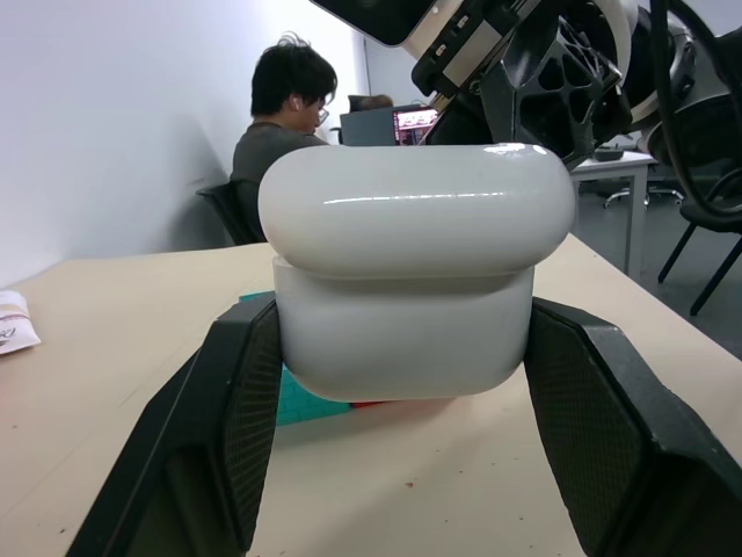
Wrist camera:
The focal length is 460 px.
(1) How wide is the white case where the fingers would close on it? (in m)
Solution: about 0.050 m
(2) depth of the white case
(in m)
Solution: about 0.084 m
